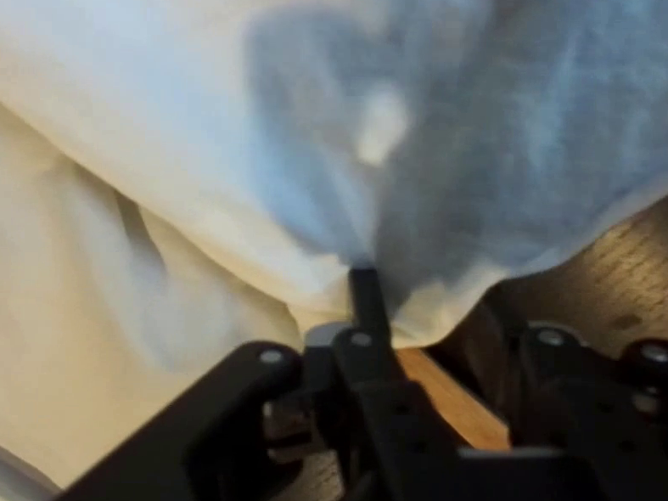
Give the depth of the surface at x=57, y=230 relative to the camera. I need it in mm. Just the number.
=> 158
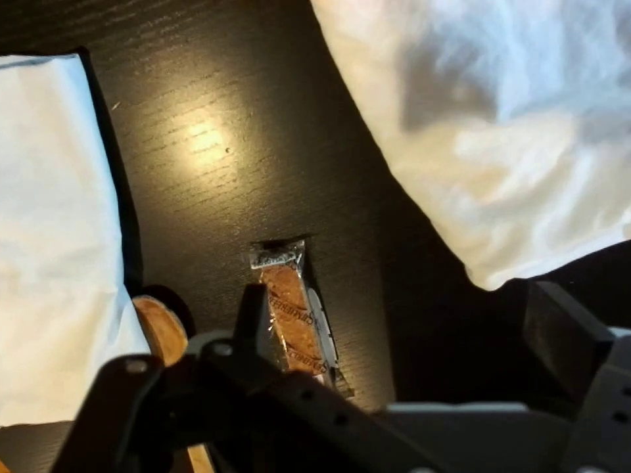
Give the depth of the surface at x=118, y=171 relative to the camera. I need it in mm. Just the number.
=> 317
